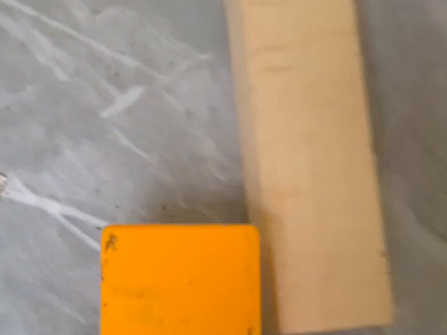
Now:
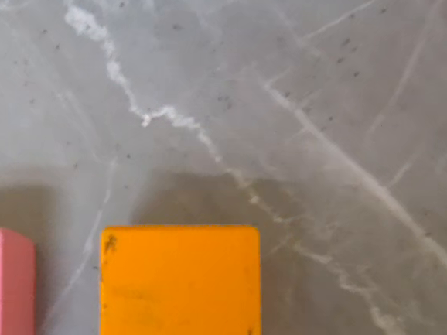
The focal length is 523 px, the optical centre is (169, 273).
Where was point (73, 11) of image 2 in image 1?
out of view
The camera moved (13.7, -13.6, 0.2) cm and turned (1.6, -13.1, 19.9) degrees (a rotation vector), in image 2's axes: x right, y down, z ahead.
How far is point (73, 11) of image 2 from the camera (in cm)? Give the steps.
Match in image 1: out of view, so can't triangulate
Depth by eye: about 12.2 cm
